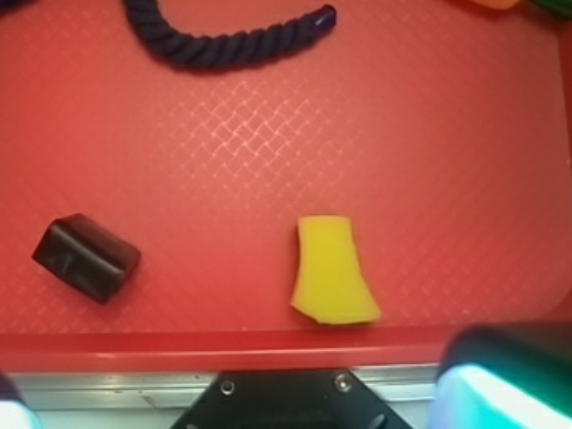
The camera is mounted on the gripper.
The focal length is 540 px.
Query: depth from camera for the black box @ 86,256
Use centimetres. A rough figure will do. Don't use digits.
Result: Twenty-four centimetres.
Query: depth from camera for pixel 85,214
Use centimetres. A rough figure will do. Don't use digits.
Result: Twenty-nine centimetres.
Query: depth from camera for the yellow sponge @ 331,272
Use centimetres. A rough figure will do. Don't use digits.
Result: Twenty-eight centimetres.
